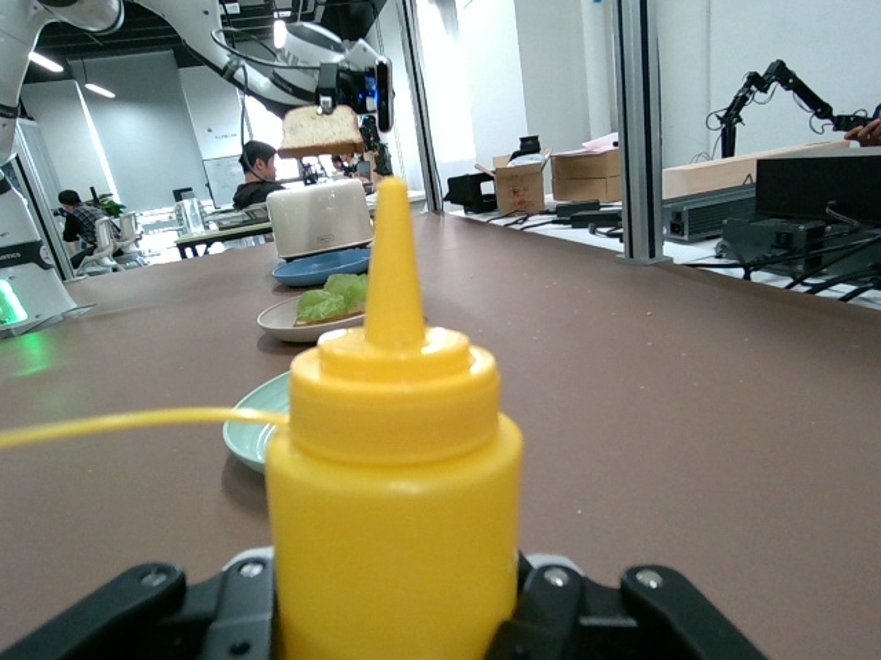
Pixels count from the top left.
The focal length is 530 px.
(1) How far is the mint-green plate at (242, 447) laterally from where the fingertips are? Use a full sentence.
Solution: Centering the tool tip on the mint-green plate at (242, 447) calls for a sideways translation of 12.3 centimeters left.
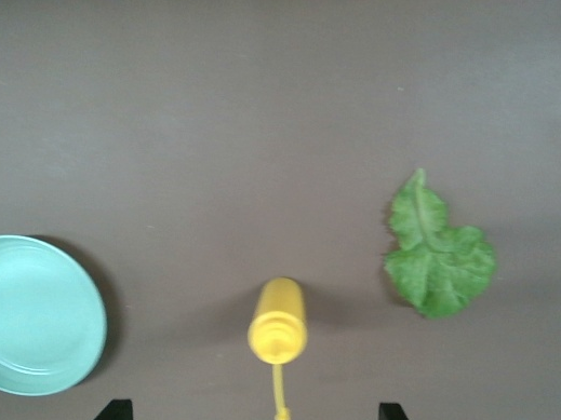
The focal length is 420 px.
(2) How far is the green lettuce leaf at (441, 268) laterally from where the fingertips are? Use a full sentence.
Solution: Centering the tool tip on the green lettuce leaf at (441, 268) calls for a sideways translation of 19.1 centimeters right.
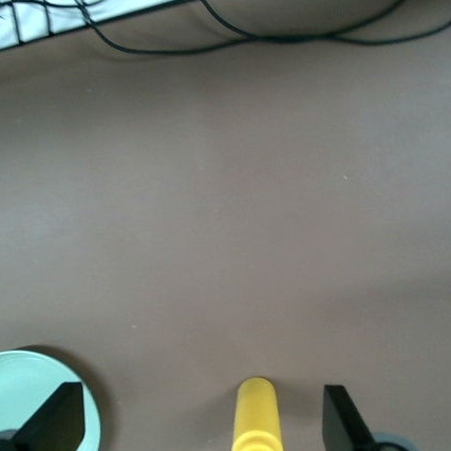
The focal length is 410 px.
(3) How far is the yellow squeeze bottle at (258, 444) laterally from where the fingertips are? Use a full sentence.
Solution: Centering the tool tip on the yellow squeeze bottle at (258, 444) calls for a sideways translation of 3.4 centimeters right.
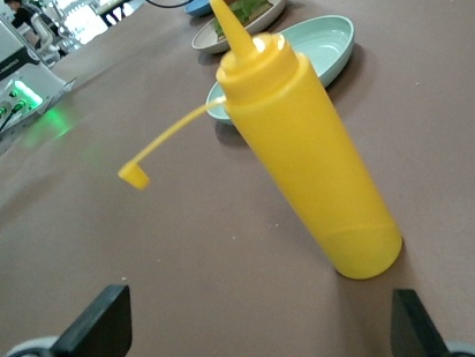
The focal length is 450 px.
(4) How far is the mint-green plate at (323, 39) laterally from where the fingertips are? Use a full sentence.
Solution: Centering the tool tip on the mint-green plate at (323, 39) calls for a sideways translation of 5.0 centimeters right.
